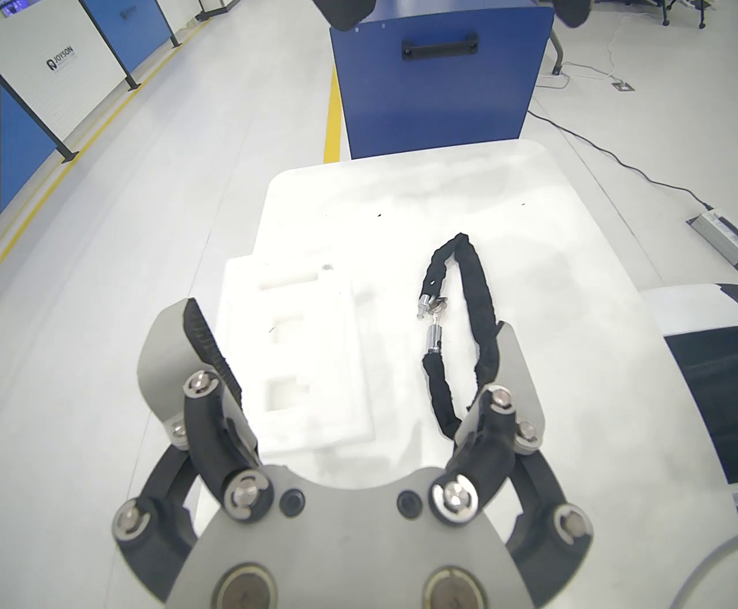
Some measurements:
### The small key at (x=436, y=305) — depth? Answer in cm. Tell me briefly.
Somewhere near 39.5 cm.

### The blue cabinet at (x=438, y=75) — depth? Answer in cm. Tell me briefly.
Somewhere near 52.7 cm.

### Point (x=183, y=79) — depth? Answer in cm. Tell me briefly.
Somewhere near 281.1 cm.

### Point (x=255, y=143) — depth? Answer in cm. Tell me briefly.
Somewhere near 189.0 cm.

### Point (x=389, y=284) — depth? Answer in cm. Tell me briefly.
Somewhere near 43.5 cm.

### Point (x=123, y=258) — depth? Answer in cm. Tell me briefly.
Somewhere near 150.4 cm.

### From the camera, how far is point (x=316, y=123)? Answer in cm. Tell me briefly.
191.1 cm from the camera.

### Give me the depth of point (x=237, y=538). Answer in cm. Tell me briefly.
I'd estimate 5.3 cm.

